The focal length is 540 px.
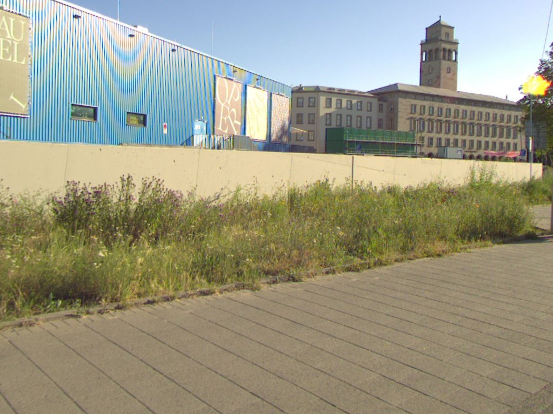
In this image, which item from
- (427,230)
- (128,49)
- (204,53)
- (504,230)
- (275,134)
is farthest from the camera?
(275,134)

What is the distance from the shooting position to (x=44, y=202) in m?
7.93

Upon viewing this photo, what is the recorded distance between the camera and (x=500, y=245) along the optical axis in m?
9.43

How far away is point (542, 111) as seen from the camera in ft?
236

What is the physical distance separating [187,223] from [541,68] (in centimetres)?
7709

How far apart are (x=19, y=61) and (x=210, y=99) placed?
1722 centimetres

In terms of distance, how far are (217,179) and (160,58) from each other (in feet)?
78.2

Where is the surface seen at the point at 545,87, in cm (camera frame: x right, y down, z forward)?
(3657, -1588, 7633)

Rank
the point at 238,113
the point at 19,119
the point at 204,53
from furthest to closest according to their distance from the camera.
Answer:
the point at 238,113 → the point at 204,53 → the point at 19,119

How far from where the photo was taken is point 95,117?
27.2 metres

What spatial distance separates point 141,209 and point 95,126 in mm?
21972

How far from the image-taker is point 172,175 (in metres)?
9.85

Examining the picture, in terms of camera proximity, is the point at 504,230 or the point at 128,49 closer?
the point at 504,230

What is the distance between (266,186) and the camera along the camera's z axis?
458 inches

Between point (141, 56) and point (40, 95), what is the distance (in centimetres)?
814

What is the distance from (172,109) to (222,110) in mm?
6737

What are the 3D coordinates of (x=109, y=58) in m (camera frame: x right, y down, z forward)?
(-9.04, -7.71, 27.78)

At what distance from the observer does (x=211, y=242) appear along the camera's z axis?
719cm

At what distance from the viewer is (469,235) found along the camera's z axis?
9.90m

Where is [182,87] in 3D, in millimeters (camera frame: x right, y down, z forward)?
(-6277, -7597, 34673)

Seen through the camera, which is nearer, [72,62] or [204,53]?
[72,62]

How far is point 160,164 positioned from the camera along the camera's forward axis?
31.6ft
